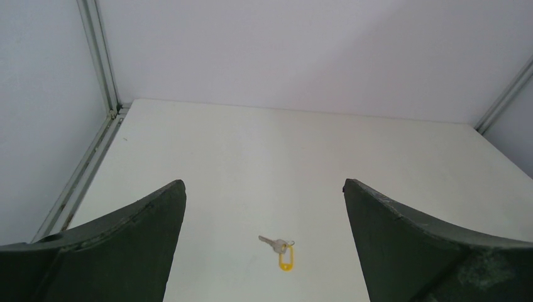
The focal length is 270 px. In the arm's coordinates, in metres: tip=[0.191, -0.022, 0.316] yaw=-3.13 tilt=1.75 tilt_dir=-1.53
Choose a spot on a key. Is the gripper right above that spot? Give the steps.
Key: at (278, 245)
Going straight down, the gripper lands: below the image
Offset right in the image: about 0.065 m
Offset up in the image: about 0.152 m
Image right, in the arm's axes = (cos(yaw), sin(yaw)) = (cos(-3.13), sin(-3.13)) = (-1.000, -0.012)
Image up, in the arm's axes = (-sin(yaw), cos(yaw)) = (0.012, -1.000)
Move = offset right * image right + offset up * image up = 0.065 * (-1.000, -0.012) + 0.152 * (0.012, -1.000) = (-0.063, -0.153) m
New position = tip + move = (0.191, -0.022) + (-0.063, -0.153) = (0.128, -0.175) m
Length of the move = sqrt((-0.063)^2 + (-0.153)^2) = 0.165 m
Lined up (within 0.02 m)? 0.165 >= 0.02, so no
